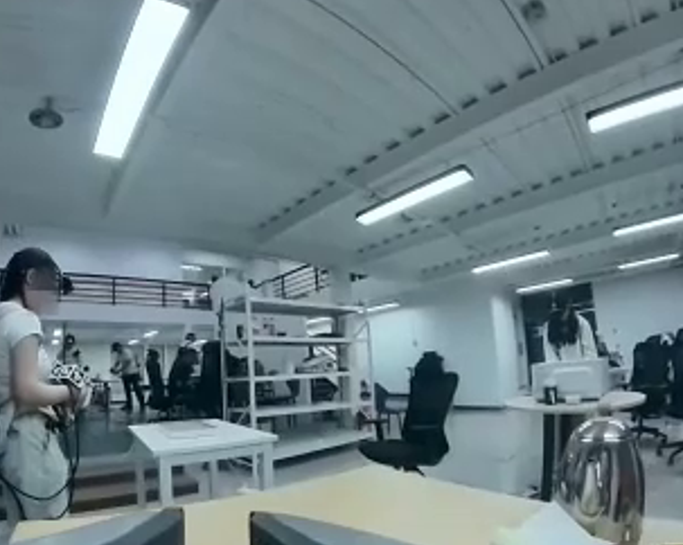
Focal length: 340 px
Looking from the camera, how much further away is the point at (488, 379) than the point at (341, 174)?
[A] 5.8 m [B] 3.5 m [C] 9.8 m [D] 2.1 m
D
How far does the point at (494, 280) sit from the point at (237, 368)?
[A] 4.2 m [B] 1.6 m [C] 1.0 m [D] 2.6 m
A
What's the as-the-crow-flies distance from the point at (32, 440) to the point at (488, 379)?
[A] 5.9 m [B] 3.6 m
A
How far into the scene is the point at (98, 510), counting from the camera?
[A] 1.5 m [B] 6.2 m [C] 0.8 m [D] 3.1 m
A
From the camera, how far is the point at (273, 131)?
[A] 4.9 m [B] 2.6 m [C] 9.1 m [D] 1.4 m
B
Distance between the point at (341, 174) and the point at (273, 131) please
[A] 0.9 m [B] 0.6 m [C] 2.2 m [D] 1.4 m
A
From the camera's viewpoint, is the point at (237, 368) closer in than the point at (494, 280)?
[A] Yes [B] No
A
